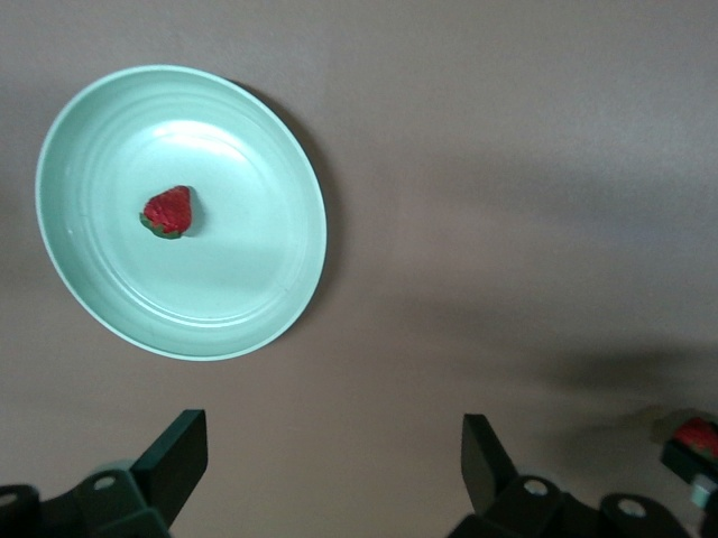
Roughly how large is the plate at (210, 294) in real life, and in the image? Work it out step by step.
Physical span ≈ 19.7 cm
Edges: (70, 102), (292, 323)
Span in pixels = √((292 − 70)² + (323 − 102)²) = 313 px
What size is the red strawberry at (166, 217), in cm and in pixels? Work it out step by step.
Physical span ≈ 3.2 cm
Edges: (166, 191), (166, 238)
Span in pixels = 238 − 191 = 47 px
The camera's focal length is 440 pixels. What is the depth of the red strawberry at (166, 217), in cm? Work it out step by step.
Depth = focal length × physical span / span in pixels = 440 × 3.2 / 47 = 30.0 cm
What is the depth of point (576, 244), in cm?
29.4
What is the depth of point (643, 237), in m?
0.29
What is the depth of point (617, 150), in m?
0.27
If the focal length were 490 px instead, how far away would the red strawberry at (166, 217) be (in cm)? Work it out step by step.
Depth = focal length × physical span / span in pixels = 490 × 3.2 / 47 = 33.4 cm
